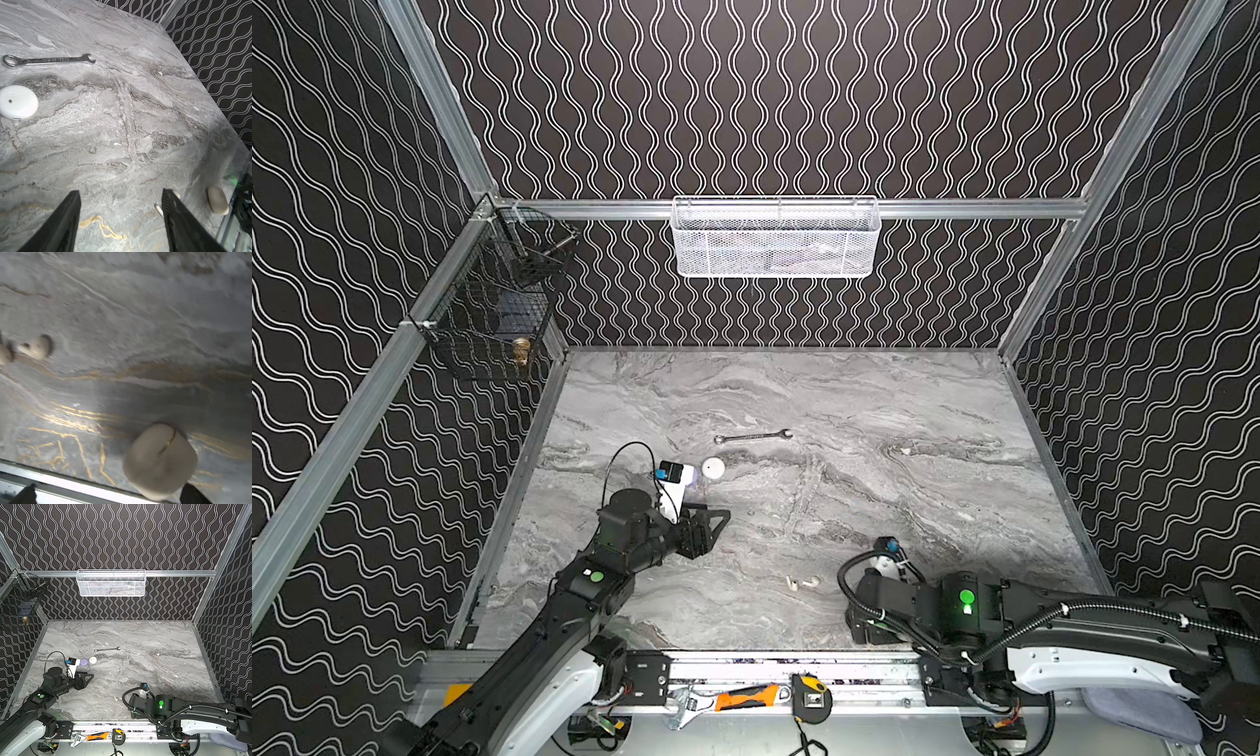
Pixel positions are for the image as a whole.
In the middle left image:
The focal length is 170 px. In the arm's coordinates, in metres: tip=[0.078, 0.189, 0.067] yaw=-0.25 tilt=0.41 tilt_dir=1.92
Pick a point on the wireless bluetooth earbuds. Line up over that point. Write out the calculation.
Wireless bluetooth earbuds: pixel (1, 351)
Where the gripper would land: (123, 449)
Gap right in the image: about -0.105 m
Gap up in the image: about 0.081 m
Image right, in the arm's axes = (cos(yaw), sin(yaw)) = (cos(-0.25), sin(-0.25)) = (0.969, -0.247)
Image up, in the arm's axes = (-sin(yaw), cos(yaw)) = (0.247, 0.969)
Move = gap right * image right + gap up * image up = -0.105 * (0.969, -0.247) + 0.081 * (0.247, 0.969) = (-0.082, 0.104) m
Goal = tip + move = (0.078, 0.189) + (-0.082, 0.104) = (-0.004, 0.293) m
Distance to move = sqrt((-0.082)^2 + 0.104^2) = 0.132 m
Lined up already (within 0.02 m)? 0.132 >= 0.02, so no
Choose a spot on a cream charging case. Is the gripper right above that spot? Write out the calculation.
Cream charging case: pixel (160, 461)
Where the gripper would land: (123, 449)
Gap right in the image: about 0.031 m
Gap up in the image: about 0.005 m (measured in the arm's xy plane; from this camera angle, the point appears below the landing spot)
Image right, in the arm's axes = (cos(yaw), sin(yaw)) = (cos(-0.25), sin(-0.25)) = (0.969, -0.247)
Image up, in the arm's axes = (-sin(yaw), cos(yaw)) = (0.247, 0.969)
Move = gap right * image right + gap up * image up = 0.031 * (0.969, -0.247) + 0.005 * (0.247, 0.969) = (0.031, -0.003) m
Goal = tip + move = (0.078, 0.189) + (0.031, -0.003) = (0.109, 0.186) m
Distance to move = sqrt(0.031^2 + (-0.003)^2) = 0.031 m
Lined up (within 0.02 m)? 0.031 >= 0.02, so no
